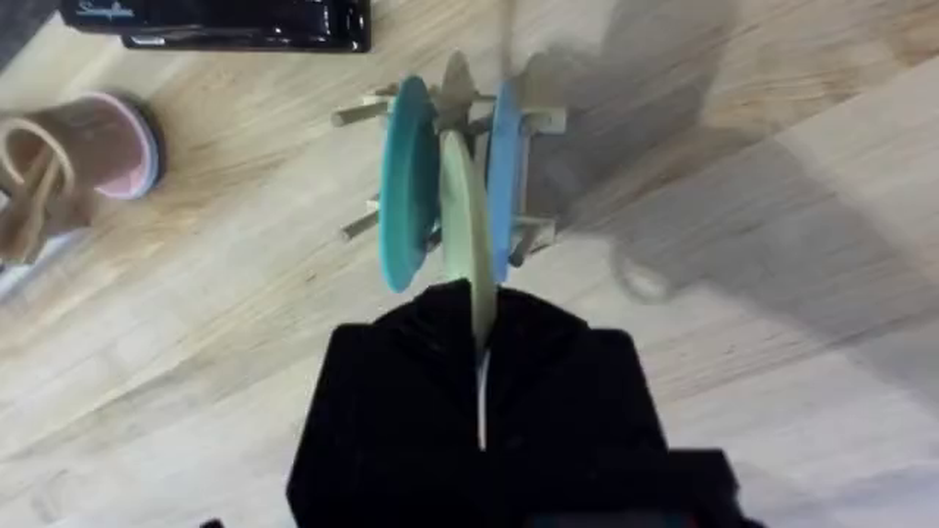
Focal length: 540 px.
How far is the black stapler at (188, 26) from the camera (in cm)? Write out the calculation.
Physical size: about 17.6 cm
Edges: (74, 26), (368, 26)
Size in pixels = 368 - 74 = 294 px
Distance from the camera = focal length * physical size / size in pixels = 540 * 17.6 / 294 = 32.3 cm
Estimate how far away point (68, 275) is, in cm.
47.8
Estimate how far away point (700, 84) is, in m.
0.293
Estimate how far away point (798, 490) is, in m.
0.359
